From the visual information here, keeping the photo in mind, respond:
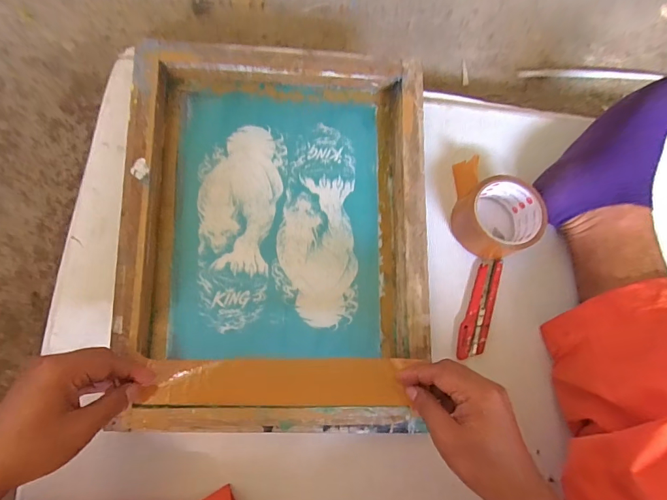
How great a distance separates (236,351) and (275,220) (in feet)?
0.55

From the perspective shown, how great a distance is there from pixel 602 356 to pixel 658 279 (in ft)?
0.33

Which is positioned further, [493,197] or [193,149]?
[493,197]

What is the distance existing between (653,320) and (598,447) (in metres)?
0.14

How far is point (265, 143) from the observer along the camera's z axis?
1.603 feet

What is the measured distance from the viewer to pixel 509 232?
0.53 metres

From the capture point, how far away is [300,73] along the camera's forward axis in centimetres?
47.9

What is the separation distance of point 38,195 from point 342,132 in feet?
1.39

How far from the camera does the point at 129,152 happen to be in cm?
41.8

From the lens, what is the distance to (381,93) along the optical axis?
1.714ft

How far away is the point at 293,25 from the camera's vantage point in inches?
23.41

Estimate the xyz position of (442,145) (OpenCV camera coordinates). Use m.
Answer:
(0.144, -0.141, 0.541)

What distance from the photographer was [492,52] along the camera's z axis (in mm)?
651

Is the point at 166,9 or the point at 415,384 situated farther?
the point at 166,9

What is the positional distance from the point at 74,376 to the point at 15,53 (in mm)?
507

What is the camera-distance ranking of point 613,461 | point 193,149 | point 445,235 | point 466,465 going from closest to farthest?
point 466,465
point 613,461
point 193,149
point 445,235

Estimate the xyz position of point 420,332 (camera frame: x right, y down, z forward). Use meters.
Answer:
(0.098, 0.096, 0.462)

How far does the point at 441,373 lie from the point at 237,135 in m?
0.36

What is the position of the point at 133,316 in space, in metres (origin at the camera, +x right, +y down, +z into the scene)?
(-0.217, 0.072, 0.397)

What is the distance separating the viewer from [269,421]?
41.6cm

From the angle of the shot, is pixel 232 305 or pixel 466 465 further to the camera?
pixel 232 305

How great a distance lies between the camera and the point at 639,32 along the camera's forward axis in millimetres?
695

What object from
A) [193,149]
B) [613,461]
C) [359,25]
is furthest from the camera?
[359,25]
